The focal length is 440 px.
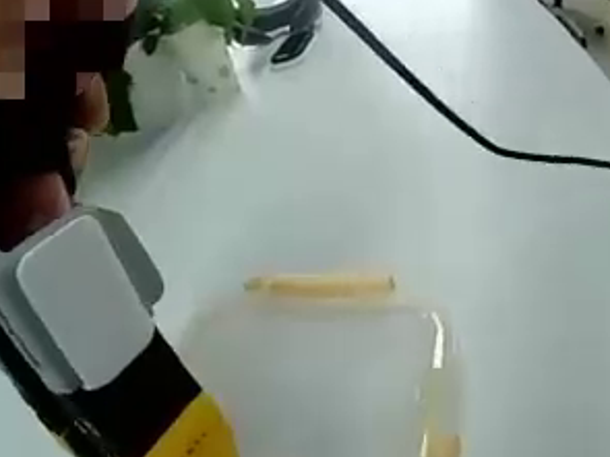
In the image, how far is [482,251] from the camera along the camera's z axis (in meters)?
0.247

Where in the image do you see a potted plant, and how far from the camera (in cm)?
[189,23], 49.4 cm

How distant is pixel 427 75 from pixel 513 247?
0.259 metres

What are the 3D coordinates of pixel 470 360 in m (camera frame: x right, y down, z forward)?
(0.082, 0.064, 0.199)

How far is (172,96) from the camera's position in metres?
0.550

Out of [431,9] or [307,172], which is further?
[431,9]

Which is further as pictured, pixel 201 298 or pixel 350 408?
pixel 201 298

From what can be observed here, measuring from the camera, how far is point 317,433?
0.639 ft

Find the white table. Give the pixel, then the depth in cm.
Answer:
[536, 313], 20.6 cm

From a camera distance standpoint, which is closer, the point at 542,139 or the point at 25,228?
the point at 25,228

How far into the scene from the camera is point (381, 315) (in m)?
0.235

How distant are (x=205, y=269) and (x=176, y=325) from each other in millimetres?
48

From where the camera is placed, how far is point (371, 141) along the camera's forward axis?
0.365 meters

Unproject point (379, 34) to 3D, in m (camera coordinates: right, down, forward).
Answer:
(0.093, -0.280, 0.571)

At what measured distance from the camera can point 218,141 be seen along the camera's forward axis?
1.496 feet

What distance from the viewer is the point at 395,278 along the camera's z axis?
0.827 ft

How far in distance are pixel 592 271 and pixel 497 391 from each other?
0.097 metres

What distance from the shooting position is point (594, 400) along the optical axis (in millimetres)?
162

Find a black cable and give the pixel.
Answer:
(464, 129)

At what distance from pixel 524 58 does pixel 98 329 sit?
19.51 inches
